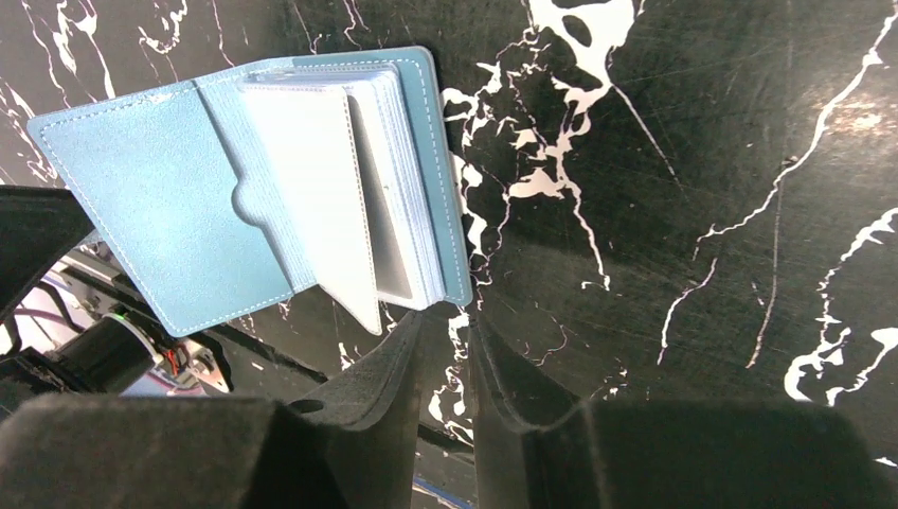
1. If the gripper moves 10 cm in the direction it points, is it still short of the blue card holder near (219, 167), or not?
no
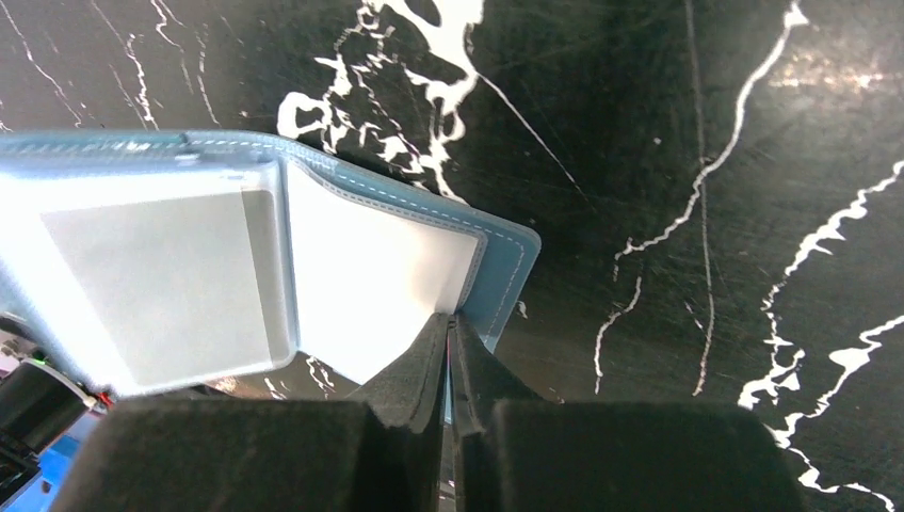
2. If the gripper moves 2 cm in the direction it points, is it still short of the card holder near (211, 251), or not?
no
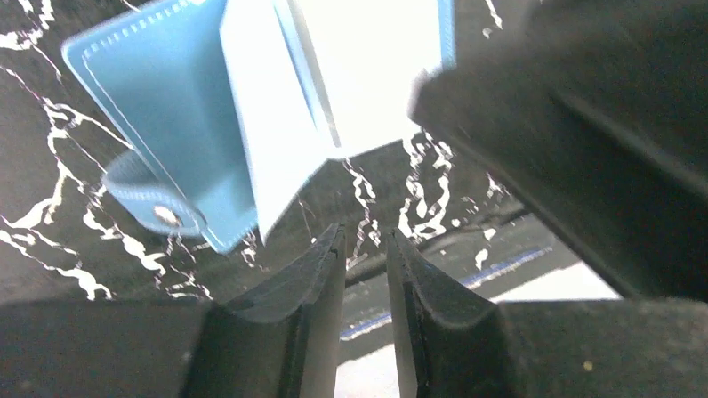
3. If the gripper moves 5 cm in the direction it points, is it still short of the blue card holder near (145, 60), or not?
no
